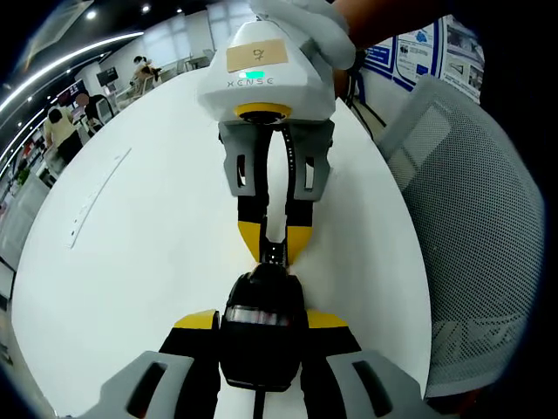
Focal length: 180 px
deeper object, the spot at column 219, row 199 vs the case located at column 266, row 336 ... The spot at column 219, row 199.
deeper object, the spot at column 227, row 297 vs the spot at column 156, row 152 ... The spot at column 156, row 152.
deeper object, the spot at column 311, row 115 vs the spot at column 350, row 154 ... The spot at column 350, row 154.
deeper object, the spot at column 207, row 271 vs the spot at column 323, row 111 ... The spot at column 207, row 271.
